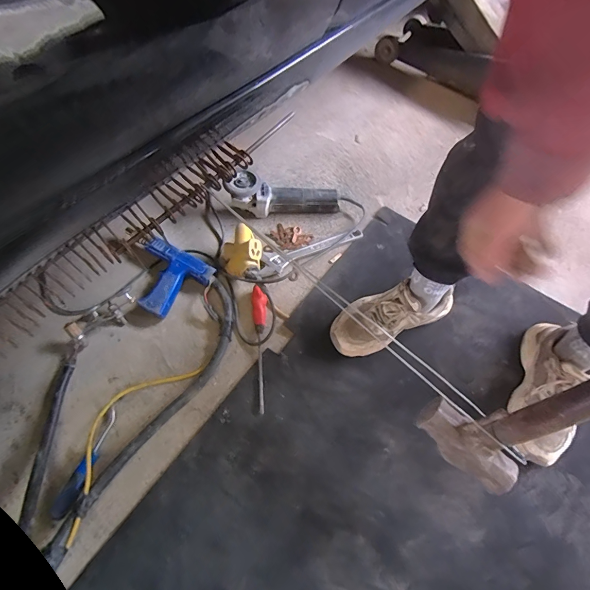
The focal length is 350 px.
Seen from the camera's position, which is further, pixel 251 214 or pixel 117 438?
pixel 251 214

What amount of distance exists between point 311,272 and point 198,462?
447mm

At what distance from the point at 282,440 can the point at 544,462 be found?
47.2 cm

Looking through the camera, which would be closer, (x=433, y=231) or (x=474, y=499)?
(x=433, y=231)

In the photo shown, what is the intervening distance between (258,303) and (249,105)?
374mm

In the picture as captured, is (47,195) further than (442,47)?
No

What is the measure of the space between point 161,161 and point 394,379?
22.03 inches

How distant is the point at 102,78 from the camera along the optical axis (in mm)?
287

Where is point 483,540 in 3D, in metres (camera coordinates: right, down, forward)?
(0.311, 0.407, 0.573)

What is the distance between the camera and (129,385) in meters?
0.658

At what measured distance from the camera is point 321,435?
0.637 m

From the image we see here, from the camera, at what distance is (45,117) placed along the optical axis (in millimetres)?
273

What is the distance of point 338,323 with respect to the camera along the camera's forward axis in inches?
27.63

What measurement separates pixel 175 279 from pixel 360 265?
1.376 feet

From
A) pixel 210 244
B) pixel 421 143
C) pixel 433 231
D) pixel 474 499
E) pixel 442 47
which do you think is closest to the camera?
pixel 433 231

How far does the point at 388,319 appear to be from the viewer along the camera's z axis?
0.657 metres

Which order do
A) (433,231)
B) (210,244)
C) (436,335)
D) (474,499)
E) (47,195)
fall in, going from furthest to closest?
(210,244) → (436,335) → (474,499) → (433,231) → (47,195)

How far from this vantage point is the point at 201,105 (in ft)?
1.349

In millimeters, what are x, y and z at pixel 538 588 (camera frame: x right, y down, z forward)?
(381, 458, 541)

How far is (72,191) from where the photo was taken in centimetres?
34.5

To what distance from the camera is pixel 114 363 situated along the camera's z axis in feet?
2.228

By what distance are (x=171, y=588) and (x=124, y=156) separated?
0.599m

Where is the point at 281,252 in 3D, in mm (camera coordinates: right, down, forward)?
(-31, -100, 816)
